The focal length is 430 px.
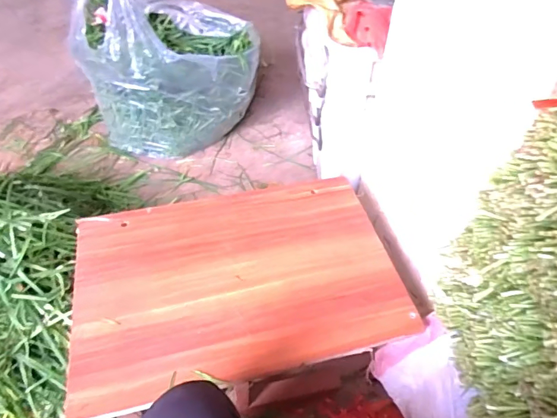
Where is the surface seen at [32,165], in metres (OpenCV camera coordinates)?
(-0.764, -0.134, 1.363)

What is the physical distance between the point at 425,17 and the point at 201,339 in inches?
26.82

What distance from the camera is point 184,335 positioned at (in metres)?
0.671

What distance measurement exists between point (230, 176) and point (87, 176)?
0.437 metres

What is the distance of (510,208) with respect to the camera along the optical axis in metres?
0.500

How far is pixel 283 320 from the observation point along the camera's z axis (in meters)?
0.679

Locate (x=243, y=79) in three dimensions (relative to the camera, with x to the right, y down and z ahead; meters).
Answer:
(-0.104, -0.386, 1.276)

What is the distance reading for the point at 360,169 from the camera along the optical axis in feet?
3.450

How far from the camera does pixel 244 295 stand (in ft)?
2.344

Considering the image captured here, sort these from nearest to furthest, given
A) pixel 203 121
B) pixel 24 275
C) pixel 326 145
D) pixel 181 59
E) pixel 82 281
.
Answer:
pixel 82 281
pixel 24 275
pixel 326 145
pixel 181 59
pixel 203 121

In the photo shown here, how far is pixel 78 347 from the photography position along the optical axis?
2.112ft

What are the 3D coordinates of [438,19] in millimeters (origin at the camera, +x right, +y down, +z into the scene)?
(288, -340, 757)

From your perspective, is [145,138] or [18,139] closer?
[145,138]

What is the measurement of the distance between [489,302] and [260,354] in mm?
339

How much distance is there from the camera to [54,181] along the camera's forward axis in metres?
1.195

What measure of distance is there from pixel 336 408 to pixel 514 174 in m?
0.592

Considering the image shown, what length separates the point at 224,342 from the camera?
0.664 metres

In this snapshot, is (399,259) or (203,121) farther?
(203,121)

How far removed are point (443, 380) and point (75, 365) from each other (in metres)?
0.584

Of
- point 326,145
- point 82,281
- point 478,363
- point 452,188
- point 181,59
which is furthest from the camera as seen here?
point 181,59

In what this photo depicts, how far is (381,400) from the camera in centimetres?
86.9

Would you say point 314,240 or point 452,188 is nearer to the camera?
point 314,240

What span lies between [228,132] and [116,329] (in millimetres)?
941
